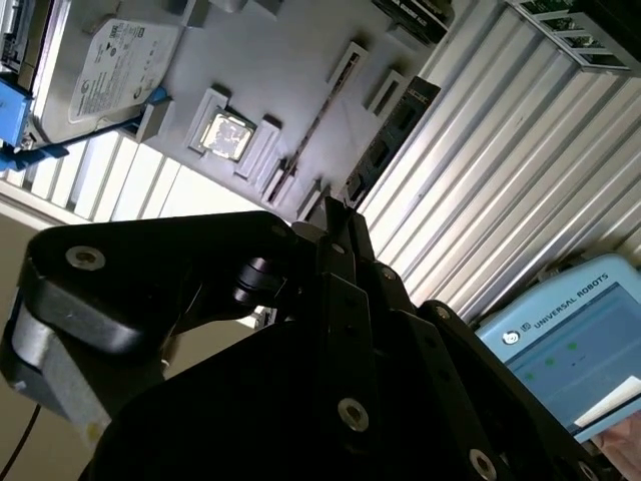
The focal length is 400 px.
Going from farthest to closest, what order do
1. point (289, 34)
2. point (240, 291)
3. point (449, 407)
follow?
point (289, 34) > point (240, 291) > point (449, 407)

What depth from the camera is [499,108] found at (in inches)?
12.86

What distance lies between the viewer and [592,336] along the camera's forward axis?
396 mm

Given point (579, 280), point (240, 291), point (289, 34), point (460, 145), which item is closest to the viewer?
point (240, 291)

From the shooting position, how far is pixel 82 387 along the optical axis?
0.064 meters

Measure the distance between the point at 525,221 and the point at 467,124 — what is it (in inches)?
4.50

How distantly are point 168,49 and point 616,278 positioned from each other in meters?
0.429

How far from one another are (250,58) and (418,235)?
0.215m

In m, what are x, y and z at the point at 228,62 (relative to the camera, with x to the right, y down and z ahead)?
(-0.071, -0.138, 0.307)

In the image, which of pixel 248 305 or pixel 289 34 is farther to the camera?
pixel 289 34

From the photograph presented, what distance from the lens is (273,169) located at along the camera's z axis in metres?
0.342

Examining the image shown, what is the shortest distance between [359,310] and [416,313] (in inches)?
1.29

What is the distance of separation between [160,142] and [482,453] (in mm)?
337

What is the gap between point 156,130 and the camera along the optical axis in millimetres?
325

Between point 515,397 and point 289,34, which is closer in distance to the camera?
point 515,397

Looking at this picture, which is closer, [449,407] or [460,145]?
[449,407]

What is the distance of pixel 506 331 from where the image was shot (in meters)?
0.388

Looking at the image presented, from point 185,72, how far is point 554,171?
1.068ft

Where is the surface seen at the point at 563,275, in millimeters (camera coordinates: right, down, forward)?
(227, 33, 366)

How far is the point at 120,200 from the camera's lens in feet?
1.201

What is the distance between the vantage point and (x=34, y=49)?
0.173m

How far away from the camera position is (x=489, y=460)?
6.4cm

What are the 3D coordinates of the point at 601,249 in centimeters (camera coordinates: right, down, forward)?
(27.9, 0.9, 38.8)
